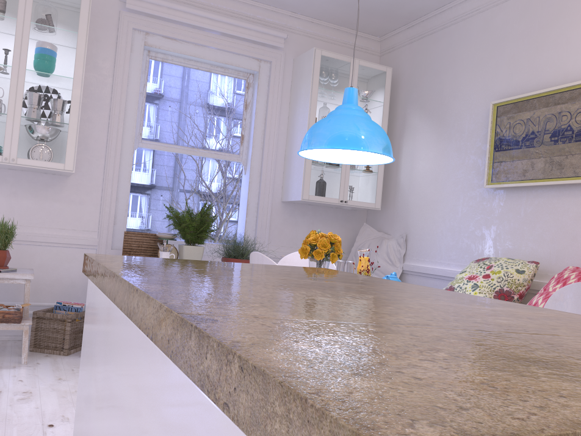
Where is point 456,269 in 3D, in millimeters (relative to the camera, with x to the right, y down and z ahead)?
(1277, 396, 4174)

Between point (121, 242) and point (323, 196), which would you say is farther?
point (323, 196)

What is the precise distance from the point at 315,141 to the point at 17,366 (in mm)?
2233

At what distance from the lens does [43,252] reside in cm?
404

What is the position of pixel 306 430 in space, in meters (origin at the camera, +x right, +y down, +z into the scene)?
(0.01, 0.11, 0.27)

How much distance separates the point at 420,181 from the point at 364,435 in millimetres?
4590

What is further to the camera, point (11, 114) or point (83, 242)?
point (83, 242)

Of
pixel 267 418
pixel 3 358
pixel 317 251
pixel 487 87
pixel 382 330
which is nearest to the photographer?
pixel 267 418

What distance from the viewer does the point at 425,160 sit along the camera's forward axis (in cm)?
464

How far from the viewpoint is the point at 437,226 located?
4.43 meters

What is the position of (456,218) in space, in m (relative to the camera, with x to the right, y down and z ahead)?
(1.30, 0.00, 4.24)

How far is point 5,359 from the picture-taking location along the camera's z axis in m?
3.35

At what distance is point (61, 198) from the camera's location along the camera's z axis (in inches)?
161

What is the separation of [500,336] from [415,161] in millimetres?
4340

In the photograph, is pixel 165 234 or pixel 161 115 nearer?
pixel 165 234

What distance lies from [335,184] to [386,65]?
1432mm

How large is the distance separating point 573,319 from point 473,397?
56 cm

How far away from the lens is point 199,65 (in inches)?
185

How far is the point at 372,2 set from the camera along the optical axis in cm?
455

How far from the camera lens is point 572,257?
10.9 feet

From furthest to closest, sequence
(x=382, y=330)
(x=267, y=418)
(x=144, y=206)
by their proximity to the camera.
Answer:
1. (x=144, y=206)
2. (x=382, y=330)
3. (x=267, y=418)

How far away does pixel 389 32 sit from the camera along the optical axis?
515 cm

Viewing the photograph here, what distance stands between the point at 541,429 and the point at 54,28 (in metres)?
4.10
